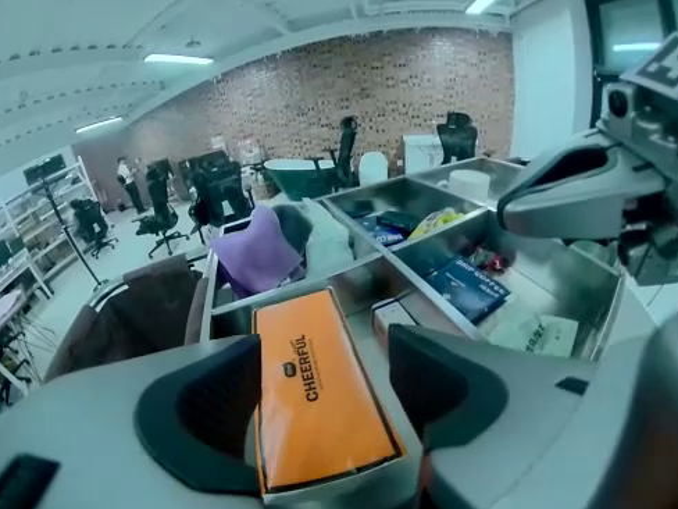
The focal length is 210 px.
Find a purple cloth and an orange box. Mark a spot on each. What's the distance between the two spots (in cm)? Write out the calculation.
Purple cloth: pixel (257, 256), depth ≈ 27.6 cm
Orange box: pixel (323, 423), depth ≈ 10.5 cm
Gap in the image plane ≈ 12.4 cm
Depth gap = 27.6 - 10.5 = 17.1 cm
Distance = √(gap in the image plane² + depth gap²) = √(12.4² + 17.1²) = 21.1 cm
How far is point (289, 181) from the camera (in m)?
3.098
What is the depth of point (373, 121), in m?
3.102
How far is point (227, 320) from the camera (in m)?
0.203
